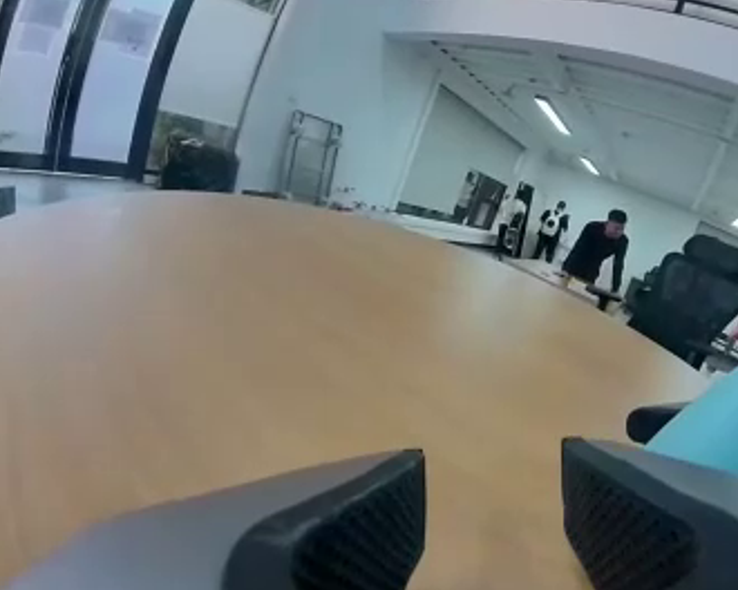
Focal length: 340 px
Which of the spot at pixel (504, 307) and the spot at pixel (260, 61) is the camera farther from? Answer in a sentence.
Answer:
The spot at pixel (260, 61) is farther.
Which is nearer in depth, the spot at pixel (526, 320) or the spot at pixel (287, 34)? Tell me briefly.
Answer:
The spot at pixel (526, 320), by the look of it.
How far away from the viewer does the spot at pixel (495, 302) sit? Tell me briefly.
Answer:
0.462 m, roughly.
